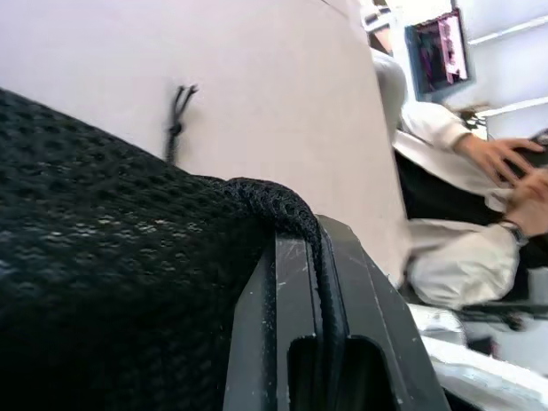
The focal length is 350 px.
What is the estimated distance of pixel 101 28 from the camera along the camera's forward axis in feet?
0.451

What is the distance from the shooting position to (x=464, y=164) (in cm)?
83.9

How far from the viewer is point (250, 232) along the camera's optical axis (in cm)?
8.9

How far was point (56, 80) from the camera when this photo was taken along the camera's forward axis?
118mm

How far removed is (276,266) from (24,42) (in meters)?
0.112

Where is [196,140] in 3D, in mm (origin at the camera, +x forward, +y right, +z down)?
(176, -39, -33)

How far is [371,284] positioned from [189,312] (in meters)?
0.038

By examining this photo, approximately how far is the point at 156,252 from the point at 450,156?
907 mm

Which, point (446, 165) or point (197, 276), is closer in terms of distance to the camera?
point (197, 276)

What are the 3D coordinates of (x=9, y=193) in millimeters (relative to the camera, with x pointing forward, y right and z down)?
(67, -51, -2)

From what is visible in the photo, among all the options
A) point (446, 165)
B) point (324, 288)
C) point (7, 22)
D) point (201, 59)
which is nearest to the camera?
point (324, 288)

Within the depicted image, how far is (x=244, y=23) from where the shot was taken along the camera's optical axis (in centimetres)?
23.2

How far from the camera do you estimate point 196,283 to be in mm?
75

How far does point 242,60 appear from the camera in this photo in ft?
0.736

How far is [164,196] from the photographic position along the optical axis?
0.267 feet

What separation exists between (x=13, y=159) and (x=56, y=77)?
62 mm

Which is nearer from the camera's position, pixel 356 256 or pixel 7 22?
pixel 356 256
